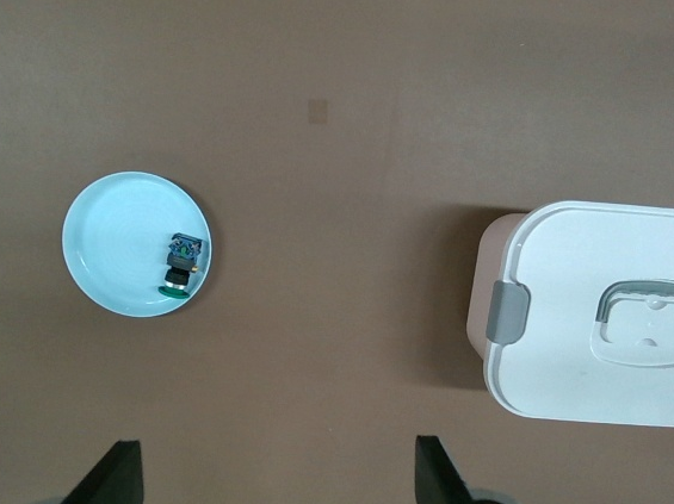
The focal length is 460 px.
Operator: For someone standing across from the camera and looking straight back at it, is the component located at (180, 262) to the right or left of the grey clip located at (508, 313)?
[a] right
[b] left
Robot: [a] right
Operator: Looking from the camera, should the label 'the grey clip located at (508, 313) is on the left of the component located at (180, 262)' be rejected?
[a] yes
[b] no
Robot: [a] yes
